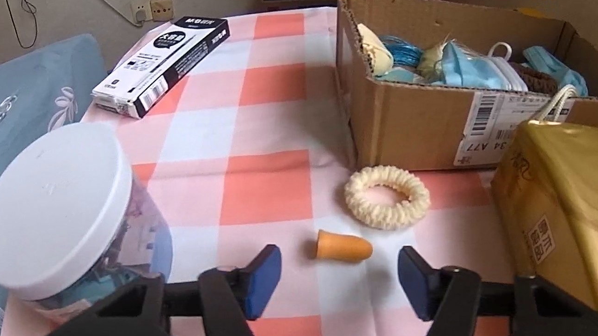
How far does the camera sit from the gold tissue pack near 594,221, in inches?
4.8
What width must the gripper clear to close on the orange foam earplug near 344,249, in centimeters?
1.5
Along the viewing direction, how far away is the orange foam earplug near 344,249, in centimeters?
17.0
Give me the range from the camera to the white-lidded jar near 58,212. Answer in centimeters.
11.1
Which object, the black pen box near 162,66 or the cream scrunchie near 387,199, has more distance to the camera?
black pen box
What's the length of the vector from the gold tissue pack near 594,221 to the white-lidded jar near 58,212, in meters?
0.235
